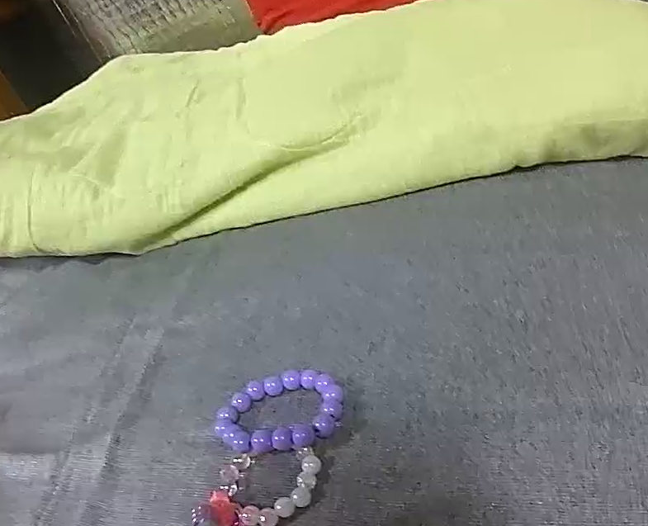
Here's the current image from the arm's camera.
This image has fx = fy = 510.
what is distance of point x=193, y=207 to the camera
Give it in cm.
It's about 39.3 cm away.

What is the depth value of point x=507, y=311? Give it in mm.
Depth: 234 mm.

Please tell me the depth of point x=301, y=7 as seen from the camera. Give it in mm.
774 mm from the camera.

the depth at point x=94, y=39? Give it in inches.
It's about 36.6 in away.

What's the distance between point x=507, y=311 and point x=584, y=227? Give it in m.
About 0.086 m, straight-line.

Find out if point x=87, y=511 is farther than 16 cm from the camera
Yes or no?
yes

